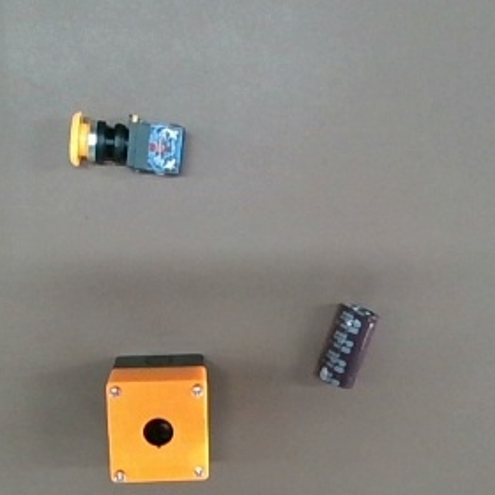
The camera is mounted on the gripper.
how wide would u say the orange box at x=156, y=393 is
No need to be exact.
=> around 7 centimetres
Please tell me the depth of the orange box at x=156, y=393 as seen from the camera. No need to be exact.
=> around 49 centimetres
